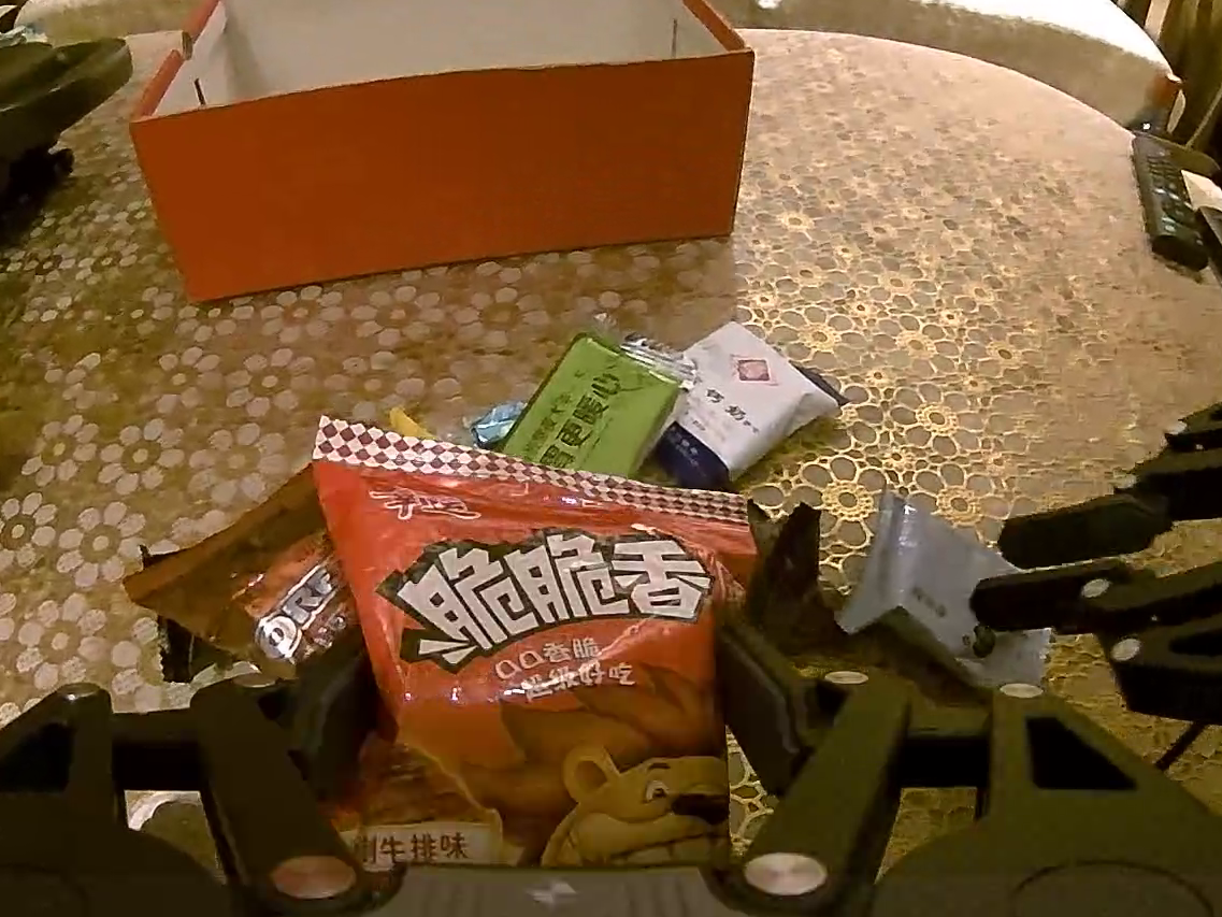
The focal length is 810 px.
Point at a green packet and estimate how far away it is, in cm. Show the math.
Pixel: (592, 404)
Edge pixels: (544, 381), (654, 445)
Size in pixels = sqrt((654 - 544)^2 + (445 - 381)^2) = 127 px
Real size ≈ 4.7 cm
Depth = focal length * real size / size in pixels = 810 * 4.7 / 127 = 30.0 cm
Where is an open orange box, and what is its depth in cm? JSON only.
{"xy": [453, 184], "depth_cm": 35.3}
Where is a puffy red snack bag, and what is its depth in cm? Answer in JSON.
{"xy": [549, 592], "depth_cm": 14.0}
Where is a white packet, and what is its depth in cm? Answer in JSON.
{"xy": [759, 388], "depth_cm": 31.4}
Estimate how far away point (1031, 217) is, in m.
0.428
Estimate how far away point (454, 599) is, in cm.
13.6
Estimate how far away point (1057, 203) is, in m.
0.441
